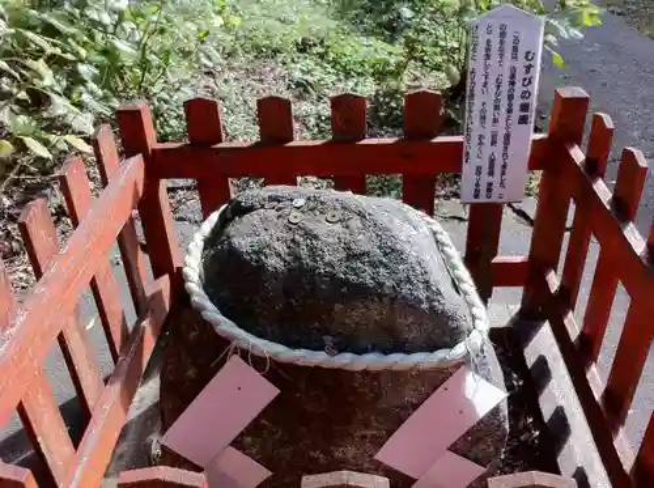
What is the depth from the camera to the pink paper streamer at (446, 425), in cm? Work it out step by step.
Edge pixels: (500, 389), (412, 487)
Actual span parallel to the image plane ~ 30.4 cm
Span in pixels = sqrt((500 - 412)**2 + (487 - 389)**2) = 132 px
Focal length ~ 700 px
Distance from the camera = focal length * actual span / span in pixels = 700 * 30.4 / 132 = 161.2 cm
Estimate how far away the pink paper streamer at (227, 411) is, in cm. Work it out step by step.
Edge pixels: (257, 371), (182, 456)
Actual span parallel to the image plane ~ 26.0 cm
Span in pixels = sqrt((257 - 182)**2 + (456 - 371)**2) = 113 px
Distance from the camera = focal length * actual span / span in pixels = 700 * 26.0 / 113 = 161.1 cm
